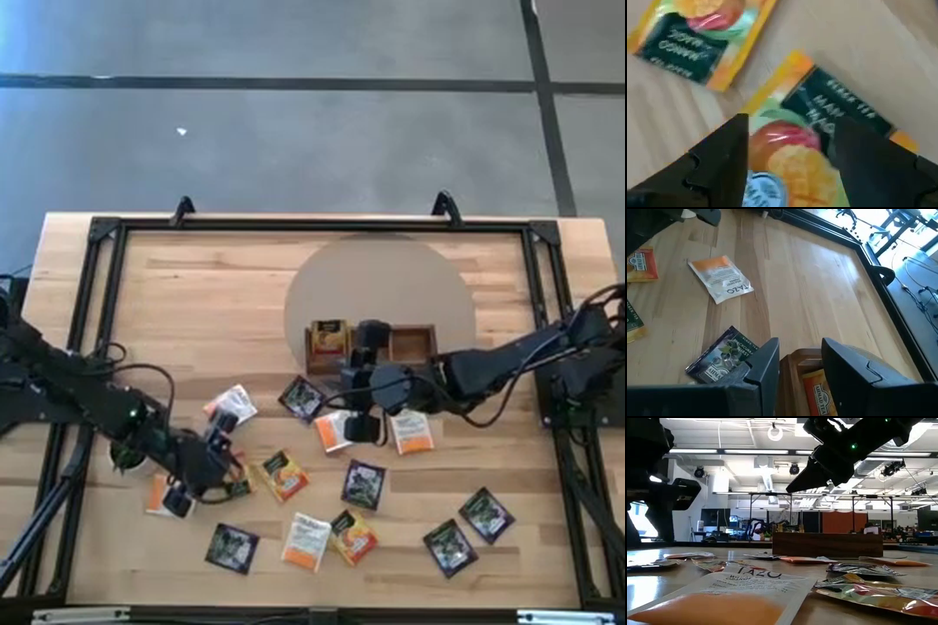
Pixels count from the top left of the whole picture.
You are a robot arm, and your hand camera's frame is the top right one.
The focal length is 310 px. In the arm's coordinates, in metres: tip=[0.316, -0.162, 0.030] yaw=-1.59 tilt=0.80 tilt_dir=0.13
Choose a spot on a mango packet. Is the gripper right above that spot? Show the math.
Mango packet: pixel (791, 161)
Going straight down, the gripper lands at: (802, 145)
Gap right in the image ≈ -0.005 m
Gap up in the image ≈ -0.006 m
Image right, in the arm's axes = (cos(yaw), sin(yaw)) = (cos(-1.59), sin(-1.59)) = (-0.019, -1.000)
Image up, in the arm's axes = (-sin(yaw), cos(yaw)) = (1.000, -0.019)
Move = gap right × image right + gap up × image up = -0.005 × (-0.019, -1.000) + (-0.006) × (1.000, -0.019) = (-0.006, 0.005) m
New position = tip + move = (0.316, -0.162) + (-0.006, 0.005) = (0.310, -0.157) m
Length of the move = √((-0.006)² + 0.005²) = 0.008 m
Lined up (within 0.02 m)? 0.008 < 0.02, so yes
